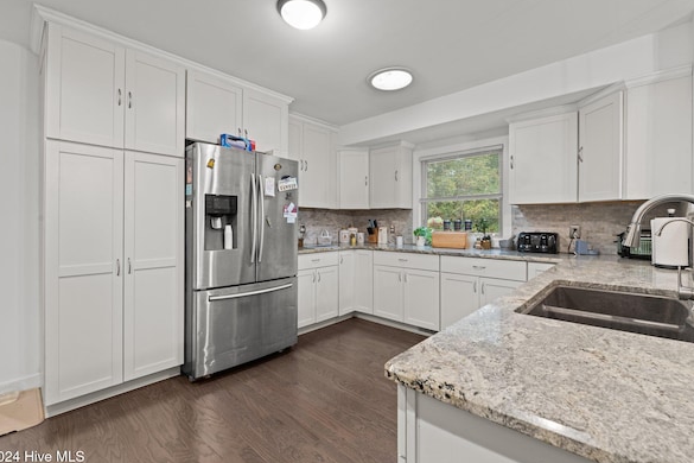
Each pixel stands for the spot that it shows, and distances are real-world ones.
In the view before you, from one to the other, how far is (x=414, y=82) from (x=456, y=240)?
167cm

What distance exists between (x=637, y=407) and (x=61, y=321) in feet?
8.89

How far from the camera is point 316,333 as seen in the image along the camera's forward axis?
3.45 metres

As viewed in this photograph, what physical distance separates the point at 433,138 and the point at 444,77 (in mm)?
1106

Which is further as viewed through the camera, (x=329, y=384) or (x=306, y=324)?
(x=306, y=324)

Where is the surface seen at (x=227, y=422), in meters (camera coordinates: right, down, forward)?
(-0.71, 1.14, 1.91)

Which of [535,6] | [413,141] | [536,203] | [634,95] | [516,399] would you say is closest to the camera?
[516,399]

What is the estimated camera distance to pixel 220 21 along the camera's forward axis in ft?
6.64

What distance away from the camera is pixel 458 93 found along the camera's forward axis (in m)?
3.00

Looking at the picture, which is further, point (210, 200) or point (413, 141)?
point (413, 141)

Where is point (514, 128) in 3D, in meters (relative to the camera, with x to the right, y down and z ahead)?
(1.63, -1.00, 2.96)

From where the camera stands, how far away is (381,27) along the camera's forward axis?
6.73ft

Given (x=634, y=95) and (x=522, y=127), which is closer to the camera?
(x=634, y=95)

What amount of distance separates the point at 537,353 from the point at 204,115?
109 inches

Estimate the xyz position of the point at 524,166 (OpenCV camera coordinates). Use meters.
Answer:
(1.70, -0.62, 2.92)

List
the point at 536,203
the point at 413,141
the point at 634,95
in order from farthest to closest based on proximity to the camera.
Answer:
the point at 413,141 → the point at 536,203 → the point at 634,95

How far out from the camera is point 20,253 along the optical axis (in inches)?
89.7

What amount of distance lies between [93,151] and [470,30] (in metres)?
2.64

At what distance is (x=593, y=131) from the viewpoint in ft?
8.12

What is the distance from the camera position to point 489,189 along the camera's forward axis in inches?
140

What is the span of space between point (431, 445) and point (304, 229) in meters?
3.51

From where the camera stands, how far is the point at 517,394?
0.53 meters

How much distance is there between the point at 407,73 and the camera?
8.53ft
